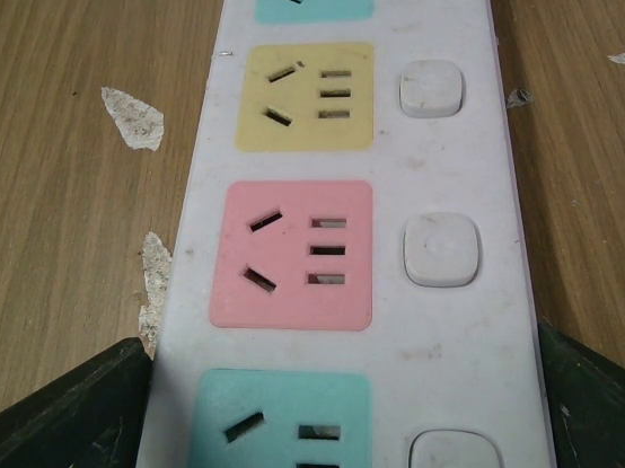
Question: Judging from the image, how far is the teal outlet square @ (274, 424) from the pink outlet square @ (295, 247) (m)? No need to be exact.
Answer: about 0.03m

Question: Which is the more faraway one, the socket @ (307, 99) or the teal outlet square @ (274, 424)?
Answer: the socket

Question: Checking: how far is the pink outlet square @ (295, 247) from my camera right now (m)? No need to be exact.
Answer: about 0.10m

Question: How wide must the gripper open to fit around the pink outlet square @ (295, 247) (m)? No need to be exact.
Answer: about 0.03m

Question: open gripper how much for the socket @ (307, 99) (m)? No need to be exact.
Answer: about 0.03m

